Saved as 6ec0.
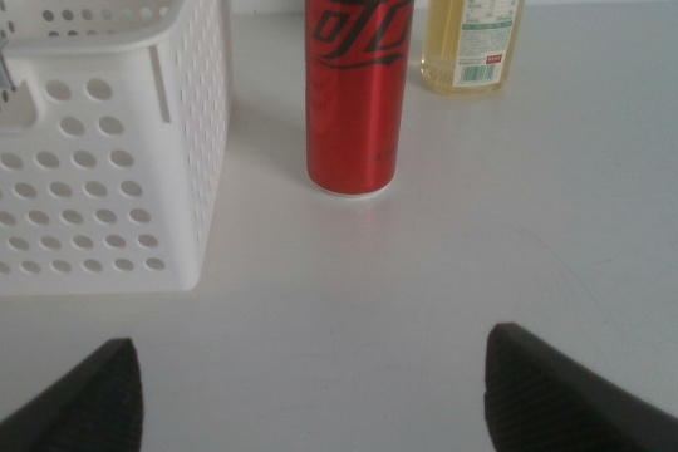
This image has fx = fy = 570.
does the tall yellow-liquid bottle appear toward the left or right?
right
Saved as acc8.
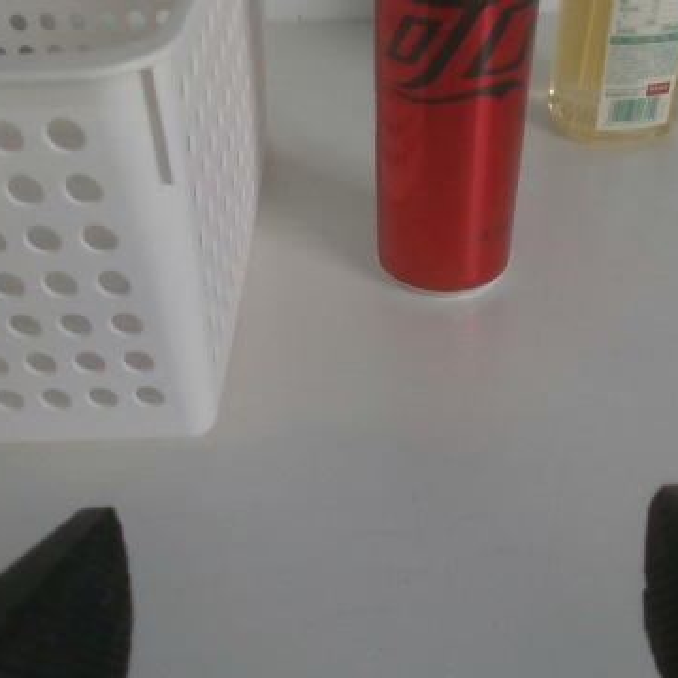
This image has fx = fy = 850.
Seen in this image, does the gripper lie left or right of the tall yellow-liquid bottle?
left
